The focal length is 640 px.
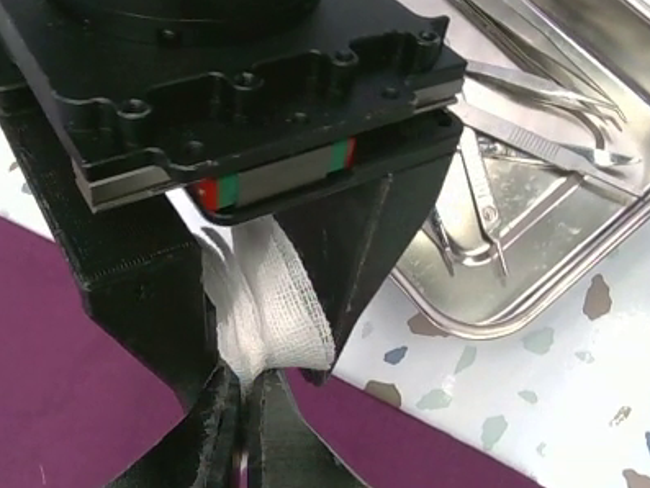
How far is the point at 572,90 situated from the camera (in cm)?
31.6

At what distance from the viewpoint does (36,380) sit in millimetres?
322

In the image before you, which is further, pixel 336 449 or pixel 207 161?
pixel 336 449

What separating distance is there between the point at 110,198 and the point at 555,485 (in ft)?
0.833

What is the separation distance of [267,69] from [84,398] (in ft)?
0.844

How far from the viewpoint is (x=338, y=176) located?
0.404 ft

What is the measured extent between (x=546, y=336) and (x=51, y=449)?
9.81 inches

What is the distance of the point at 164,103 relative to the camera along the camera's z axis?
0.105 meters

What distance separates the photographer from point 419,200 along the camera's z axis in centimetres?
14.4

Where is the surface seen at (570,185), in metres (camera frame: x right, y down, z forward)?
(0.116, -0.027, 0.311)

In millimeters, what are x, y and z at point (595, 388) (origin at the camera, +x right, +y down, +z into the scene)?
(121, 65, 290)

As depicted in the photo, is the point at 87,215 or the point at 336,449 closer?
the point at 87,215

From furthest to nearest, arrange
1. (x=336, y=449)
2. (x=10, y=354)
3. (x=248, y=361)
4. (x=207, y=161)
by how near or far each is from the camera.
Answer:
(x=10, y=354) → (x=336, y=449) → (x=248, y=361) → (x=207, y=161)

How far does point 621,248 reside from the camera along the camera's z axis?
302 mm

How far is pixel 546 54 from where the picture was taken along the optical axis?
1.059 feet

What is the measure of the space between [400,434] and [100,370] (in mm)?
154

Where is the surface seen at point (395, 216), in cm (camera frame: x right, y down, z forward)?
(1.5, -0.6, 14.2)

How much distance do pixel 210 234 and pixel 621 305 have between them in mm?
223

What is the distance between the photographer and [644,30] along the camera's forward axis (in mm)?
288

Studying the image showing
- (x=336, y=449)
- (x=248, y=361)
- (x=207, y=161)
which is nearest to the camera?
(x=207, y=161)

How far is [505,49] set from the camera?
0.331 m

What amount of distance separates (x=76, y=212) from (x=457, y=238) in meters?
0.226

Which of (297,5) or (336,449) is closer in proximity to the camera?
(297,5)
